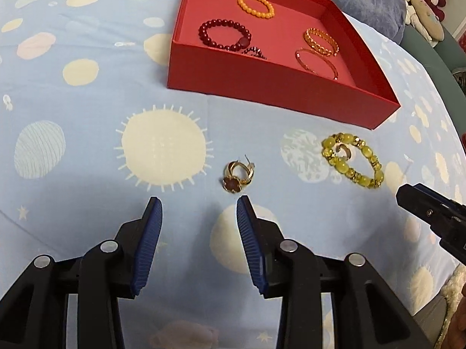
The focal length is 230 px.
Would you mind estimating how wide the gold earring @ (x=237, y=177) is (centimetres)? 2 centimetres.
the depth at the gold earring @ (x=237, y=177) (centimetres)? 16 centimetres.
